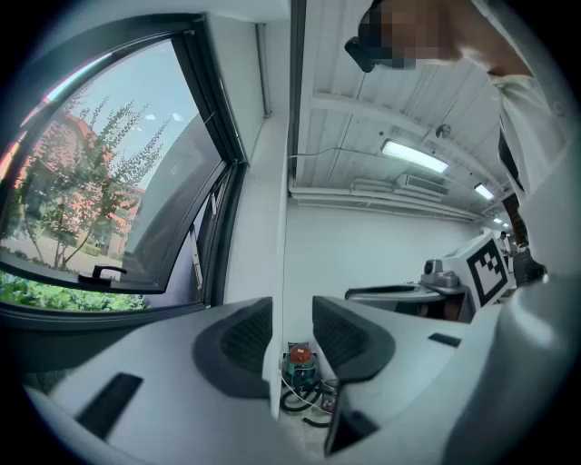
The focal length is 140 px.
point [330, 198] distance from lens - 2.2 metres
point [212, 254] distance from lens - 0.5 metres
point [377, 133] distance from lens - 1.4 metres
point [289, 189] distance from lens - 2.1 metres
